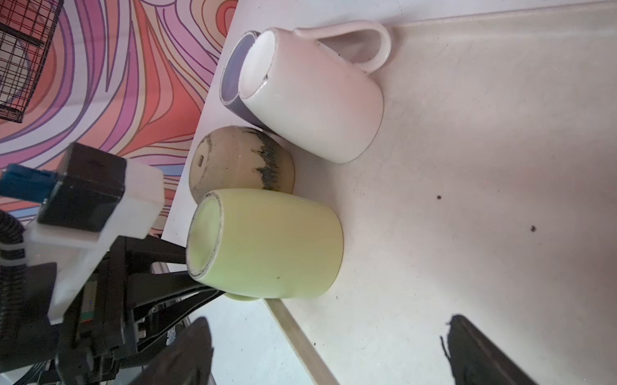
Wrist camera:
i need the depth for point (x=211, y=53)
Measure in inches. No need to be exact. about 27 inches
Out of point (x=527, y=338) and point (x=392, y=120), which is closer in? point (x=527, y=338)
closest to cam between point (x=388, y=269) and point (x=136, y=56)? point (x=388, y=269)
